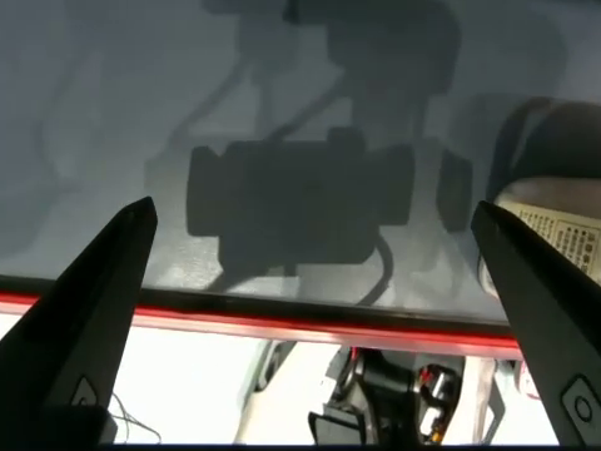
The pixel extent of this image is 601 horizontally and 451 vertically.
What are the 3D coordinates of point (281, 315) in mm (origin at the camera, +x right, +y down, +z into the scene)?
(-9, 40, 185)

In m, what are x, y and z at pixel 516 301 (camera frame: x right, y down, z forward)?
(0.057, 0.020, 0.110)

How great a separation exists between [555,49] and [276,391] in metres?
0.873

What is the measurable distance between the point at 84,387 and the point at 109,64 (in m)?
0.134

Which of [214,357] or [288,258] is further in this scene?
[214,357]

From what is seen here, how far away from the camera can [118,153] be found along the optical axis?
17.0cm

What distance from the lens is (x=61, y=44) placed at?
0.164 metres

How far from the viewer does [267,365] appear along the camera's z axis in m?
0.935

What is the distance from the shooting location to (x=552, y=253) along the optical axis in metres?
0.106

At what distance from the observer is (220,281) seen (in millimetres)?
179

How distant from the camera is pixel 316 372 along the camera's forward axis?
90.0 centimetres

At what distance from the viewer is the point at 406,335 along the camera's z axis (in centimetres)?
18.7

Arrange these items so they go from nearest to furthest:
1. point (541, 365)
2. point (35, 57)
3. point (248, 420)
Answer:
point (541, 365) < point (35, 57) < point (248, 420)

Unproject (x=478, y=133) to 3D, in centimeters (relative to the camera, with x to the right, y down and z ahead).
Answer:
(7.5, -3.9, 17.7)

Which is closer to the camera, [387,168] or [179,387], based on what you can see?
[387,168]

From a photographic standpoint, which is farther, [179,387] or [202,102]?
[179,387]

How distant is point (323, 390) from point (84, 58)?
0.876m

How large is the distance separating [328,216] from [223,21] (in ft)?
0.294

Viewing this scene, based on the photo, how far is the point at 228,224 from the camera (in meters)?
0.176

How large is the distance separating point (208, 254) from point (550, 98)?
15.8 centimetres

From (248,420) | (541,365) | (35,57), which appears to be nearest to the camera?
(541,365)

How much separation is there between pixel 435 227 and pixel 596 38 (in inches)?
3.90

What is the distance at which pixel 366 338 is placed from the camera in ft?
0.623
